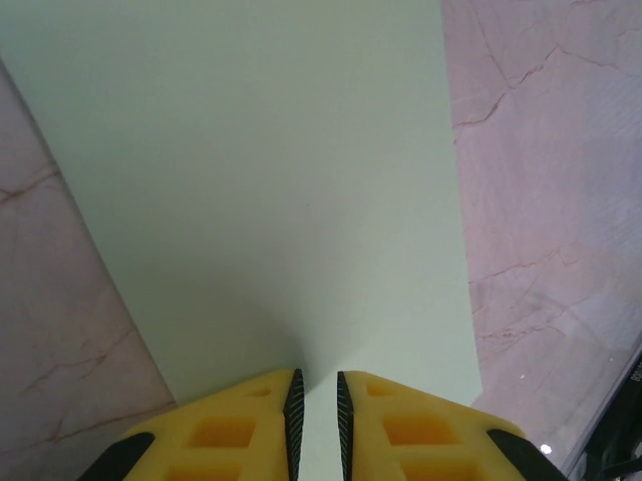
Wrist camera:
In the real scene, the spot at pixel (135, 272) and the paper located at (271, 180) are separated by 3.0 cm, point to point.
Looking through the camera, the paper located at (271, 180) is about 7.9 cm away.
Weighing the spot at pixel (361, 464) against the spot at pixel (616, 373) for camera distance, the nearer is the spot at pixel (361, 464).
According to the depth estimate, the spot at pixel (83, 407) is 6.5 cm from the camera.
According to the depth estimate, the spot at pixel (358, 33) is 8.6 cm from the camera.
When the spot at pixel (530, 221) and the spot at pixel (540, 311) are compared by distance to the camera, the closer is the spot at pixel (530, 221).
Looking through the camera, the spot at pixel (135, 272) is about 6.6 cm away.
